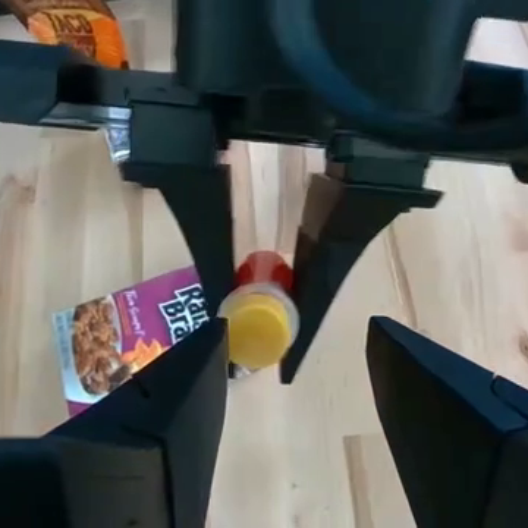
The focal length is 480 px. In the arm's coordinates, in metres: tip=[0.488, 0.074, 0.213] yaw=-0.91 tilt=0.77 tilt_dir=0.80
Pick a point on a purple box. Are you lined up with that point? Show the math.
Purple box: pixel (126, 336)
Spot straight below the gripper: (326, 420)
Offset right in the image ≈ -0.119 m
Offset up in the image ≈ 0.047 m
Image right, in the arm's axes = (cos(yaw), sin(yaw)) = (cos(-0.91), sin(-0.91)) = (0.614, -0.790)
Image up, in the arm's axes = (-sin(yaw), cos(yaw)) = (0.790, 0.614)
Move = offset right × image right + offset up × image up = -0.119 × (0.614, -0.790) + 0.047 × (0.790, 0.614) = (-0.036, 0.123) m
New position = tip + move = (0.488, 0.074) + (-0.036, 0.123) = (0.452, 0.197) m
Distance to move = √((-0.036)² + 0.123²) = 0.128 m
Lined up (within 0.02 m)? 0.128 ≥ 0.02, so no
